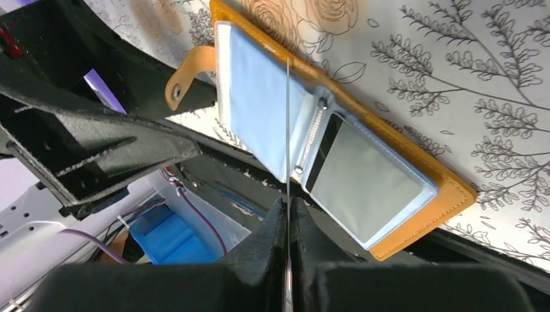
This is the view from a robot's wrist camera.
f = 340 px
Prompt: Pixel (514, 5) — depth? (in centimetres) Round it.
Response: Pixel (514, 5) has a depth from the camera of 9 cm.

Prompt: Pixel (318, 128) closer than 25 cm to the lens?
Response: yes

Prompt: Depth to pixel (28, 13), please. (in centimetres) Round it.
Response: Pixel (28, 13) sits 21 cm from the camera.

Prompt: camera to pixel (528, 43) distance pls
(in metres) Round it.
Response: Measured from the camera, pixel (528, 43) is 0.09 m away.

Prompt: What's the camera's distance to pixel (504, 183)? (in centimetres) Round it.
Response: Pixel (504, 183) is at a depth of 12 cm.

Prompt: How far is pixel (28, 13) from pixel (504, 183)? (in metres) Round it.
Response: Taking depth into account, pixel (28, 13) and pixel (504, 183) are 0.27 m apart.

